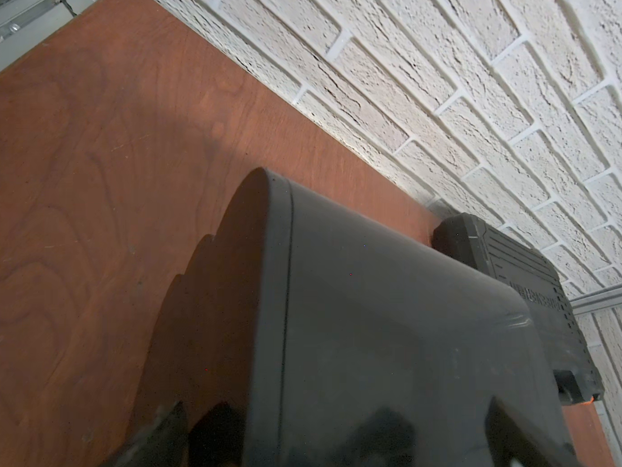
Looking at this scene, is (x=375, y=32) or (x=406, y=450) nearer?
(x=406, y=450)

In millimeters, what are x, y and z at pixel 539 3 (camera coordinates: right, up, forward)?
(263, 247, 325)

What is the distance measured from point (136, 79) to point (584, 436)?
0.924 metres

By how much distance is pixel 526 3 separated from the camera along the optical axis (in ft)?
1.078

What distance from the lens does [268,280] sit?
9.7 centimetres

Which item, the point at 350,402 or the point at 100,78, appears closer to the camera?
the point at 350,402

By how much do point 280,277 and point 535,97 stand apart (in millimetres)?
488

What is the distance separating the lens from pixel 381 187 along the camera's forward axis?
0.488 metres

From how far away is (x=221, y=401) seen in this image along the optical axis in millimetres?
93

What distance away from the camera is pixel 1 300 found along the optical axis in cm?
20.0

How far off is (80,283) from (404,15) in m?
0.412

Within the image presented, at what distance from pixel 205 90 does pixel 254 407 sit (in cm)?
35.5

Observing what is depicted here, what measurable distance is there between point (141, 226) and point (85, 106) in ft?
0.361

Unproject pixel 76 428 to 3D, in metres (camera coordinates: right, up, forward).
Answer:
(-0.138, -0.108, 0.193)

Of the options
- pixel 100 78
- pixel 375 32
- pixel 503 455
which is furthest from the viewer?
pixel 375 32

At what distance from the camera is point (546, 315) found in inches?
18.95

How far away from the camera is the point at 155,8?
367 millimetres

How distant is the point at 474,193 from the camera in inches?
21.65

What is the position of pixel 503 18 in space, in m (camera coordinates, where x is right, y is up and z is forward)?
(0.230, 0.240, 0.343)

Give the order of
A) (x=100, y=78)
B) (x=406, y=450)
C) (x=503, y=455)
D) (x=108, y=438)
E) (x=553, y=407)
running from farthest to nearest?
(x=100, y=78) → (x=108, y=438) → (x=553, y=407) → (x=406, y=450) → (x=503, y=455)

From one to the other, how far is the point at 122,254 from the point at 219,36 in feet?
1.019

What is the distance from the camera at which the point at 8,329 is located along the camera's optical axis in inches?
7.73

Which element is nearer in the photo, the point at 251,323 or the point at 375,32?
the point at 251,323
